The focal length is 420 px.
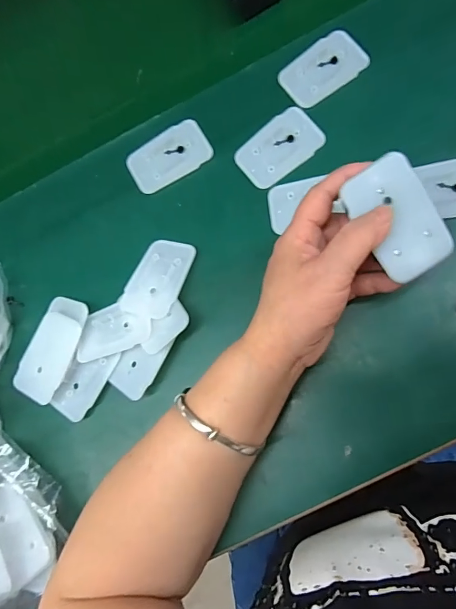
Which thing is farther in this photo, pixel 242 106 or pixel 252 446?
pixel 242 106

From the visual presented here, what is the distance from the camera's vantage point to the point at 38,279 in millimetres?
374

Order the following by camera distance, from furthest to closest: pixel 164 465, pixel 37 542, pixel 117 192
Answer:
pixel 117 192 → pixel 37 542 → pixel 164 465

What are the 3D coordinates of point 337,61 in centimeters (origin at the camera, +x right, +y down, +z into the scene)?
(9.3, -20.4, 35.3)

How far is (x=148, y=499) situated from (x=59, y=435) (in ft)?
0.41

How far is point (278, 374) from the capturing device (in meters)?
0.25

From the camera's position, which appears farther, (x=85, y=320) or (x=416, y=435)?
(x=85, y=320)

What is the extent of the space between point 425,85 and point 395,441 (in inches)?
11.50

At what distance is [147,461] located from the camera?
0.815 feet

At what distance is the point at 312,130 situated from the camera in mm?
348

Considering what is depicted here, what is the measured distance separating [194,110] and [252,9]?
4.11 inches

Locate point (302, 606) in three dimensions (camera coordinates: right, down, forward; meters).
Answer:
(0.039, 0.159, 0.213)

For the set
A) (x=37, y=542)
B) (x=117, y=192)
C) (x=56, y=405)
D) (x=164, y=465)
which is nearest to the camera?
(x=164, y=465)

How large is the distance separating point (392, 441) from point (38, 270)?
32.5 centimetres

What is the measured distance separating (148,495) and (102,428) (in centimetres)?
11.0

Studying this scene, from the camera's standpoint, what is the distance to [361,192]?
246 millimetres

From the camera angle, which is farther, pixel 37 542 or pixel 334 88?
pixel 334 88

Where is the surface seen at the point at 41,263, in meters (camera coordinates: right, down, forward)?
(-0.161, -0.036, 0.375)

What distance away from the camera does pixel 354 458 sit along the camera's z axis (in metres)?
0.31

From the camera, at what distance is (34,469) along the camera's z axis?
314 mm

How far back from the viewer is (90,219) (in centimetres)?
37.5

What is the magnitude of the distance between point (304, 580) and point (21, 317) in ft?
0.97

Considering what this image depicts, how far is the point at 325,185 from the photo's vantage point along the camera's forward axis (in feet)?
0.85
